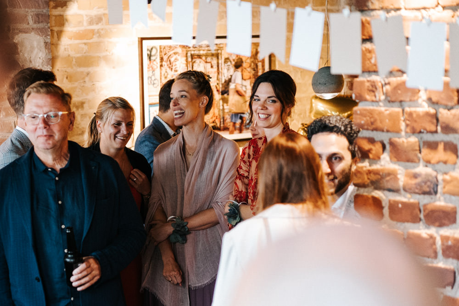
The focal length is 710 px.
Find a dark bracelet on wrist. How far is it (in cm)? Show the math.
Position in the image: (179, 230)
Edges: (178, 216), (179, 242)
Size in the image = √((179 − 178)² + (242 − 216)²) = 26 px
Real size ≈ 10.4 cm
Distance from the camera = focal length × real size / size in the image = 710 × 10.4 / 26 = 284.0 cm
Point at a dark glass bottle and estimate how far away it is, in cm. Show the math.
Position in the image: (71, 255)
Edges: (70, 286), (72, 227)
Size in the image = √((72 − 70)² + (286 − 227)²) = 59 px
Real size ≈ 18.4 cm
Distance from the camera = focal length × real size / size in the image = 710 × 18.4 / 59 = 221.4 cm
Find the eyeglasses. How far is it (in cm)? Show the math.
Position in the image: (47, 117)
Edges: (24, 119), (69, 112)
Size in the image = √((69 − 24)² + (119 − 112)²) = 46 px
Real size ≈ 14.8 cm
Distance from the camera = focal length × real size / size in the image = 710 × 14.8 / 46 = 228.4 cm
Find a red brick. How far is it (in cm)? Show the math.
Position in the image: (378, 119)
Edges: (353, 116), (401, 121)
Size in the image = √((401 − 353)² + (121 − 116)²) = 48 px
Real size ≈ 12.6 cm
Distance from the camera = focal length × real size / size in the image = 710 × 12.6 / 48 = 186.4 cm
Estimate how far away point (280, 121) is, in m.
2.70
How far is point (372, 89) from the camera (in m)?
1.86
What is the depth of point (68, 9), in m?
3.86
